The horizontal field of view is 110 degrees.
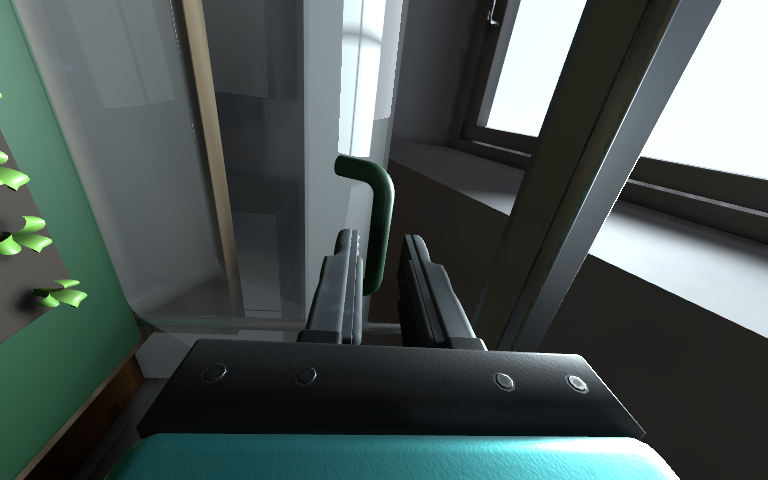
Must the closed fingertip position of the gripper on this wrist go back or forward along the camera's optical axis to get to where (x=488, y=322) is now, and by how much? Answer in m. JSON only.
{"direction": "forward", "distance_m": 0.037}

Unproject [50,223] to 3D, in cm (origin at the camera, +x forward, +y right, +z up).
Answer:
(21.8, -26.7, 1.3)

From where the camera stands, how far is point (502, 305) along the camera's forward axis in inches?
6.91

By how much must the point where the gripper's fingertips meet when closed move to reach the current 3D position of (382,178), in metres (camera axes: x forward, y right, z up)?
(-0.006, 0.002, 0.041)

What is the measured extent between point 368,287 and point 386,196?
2.47 inches

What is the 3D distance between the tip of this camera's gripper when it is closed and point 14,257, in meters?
0.218

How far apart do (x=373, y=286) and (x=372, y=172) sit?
73 millimetres

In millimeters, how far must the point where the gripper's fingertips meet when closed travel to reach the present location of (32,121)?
277

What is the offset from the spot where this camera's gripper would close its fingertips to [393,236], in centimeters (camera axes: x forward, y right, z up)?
(66.8, 3.2, 1.8)

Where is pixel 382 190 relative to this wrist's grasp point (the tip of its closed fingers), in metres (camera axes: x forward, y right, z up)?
(-0.005, 0.002, 0.035)

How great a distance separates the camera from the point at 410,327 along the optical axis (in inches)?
4.40

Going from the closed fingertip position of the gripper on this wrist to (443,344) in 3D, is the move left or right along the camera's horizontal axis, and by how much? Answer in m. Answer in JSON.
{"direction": "right", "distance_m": 0.021}

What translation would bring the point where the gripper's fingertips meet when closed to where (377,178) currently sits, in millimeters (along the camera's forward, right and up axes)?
(-6, 0, 41)

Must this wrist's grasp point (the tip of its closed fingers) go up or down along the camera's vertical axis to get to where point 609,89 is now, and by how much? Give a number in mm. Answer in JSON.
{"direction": "up", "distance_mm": 70}

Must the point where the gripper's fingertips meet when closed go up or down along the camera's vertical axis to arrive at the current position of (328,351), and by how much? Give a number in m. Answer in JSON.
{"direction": "down", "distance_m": 0.018}

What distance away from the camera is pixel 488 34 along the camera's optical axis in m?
0.988

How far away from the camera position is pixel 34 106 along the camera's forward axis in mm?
201

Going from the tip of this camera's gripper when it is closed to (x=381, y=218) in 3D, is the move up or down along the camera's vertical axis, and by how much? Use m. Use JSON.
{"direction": "up", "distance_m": 0.020}

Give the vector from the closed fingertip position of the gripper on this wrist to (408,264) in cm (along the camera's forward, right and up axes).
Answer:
(-3.2, 1.4, -0.3)
